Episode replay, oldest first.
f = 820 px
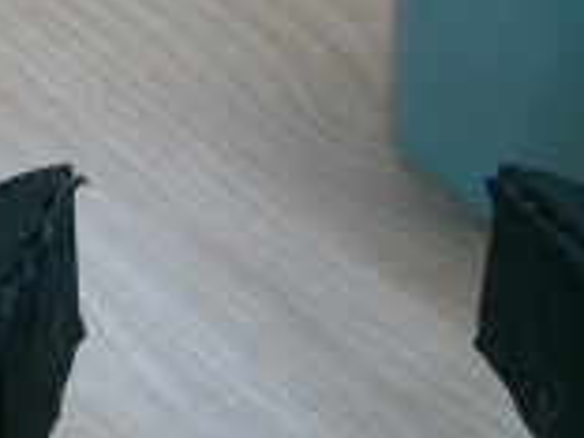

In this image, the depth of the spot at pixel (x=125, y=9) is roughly 0.246 metres.
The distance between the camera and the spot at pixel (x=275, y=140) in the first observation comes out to 0.221 metres.
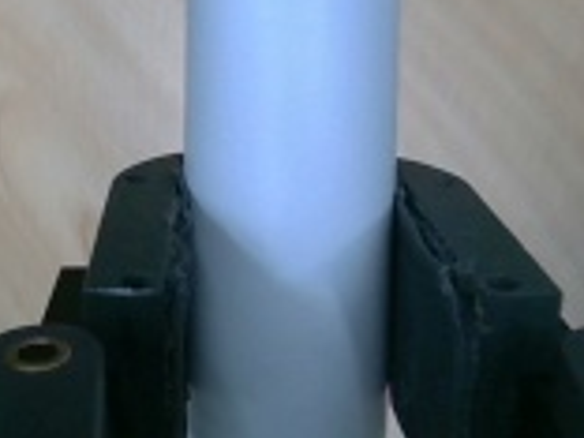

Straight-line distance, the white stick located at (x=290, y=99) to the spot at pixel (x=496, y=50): 0.142 metres.
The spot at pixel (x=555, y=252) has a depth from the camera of 0.196 metres.
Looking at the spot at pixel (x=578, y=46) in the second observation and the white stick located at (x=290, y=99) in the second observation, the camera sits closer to the white stick located at (x=290, y=99) in the second observation.
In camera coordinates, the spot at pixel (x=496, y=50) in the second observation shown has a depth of 0.214 metres.
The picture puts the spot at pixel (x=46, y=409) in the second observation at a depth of 0.062 metres.
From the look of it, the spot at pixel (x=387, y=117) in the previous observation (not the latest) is 0.227 metres from the camera.
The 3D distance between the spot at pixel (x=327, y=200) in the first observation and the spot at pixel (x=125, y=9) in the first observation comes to 0.092 metres.
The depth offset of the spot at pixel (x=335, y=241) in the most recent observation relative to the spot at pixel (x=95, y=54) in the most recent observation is -0.126 metres.
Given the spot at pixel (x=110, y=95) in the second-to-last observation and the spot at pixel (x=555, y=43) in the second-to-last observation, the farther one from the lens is the spot at pixel (x=110, y=95) in the second-to-last observation.
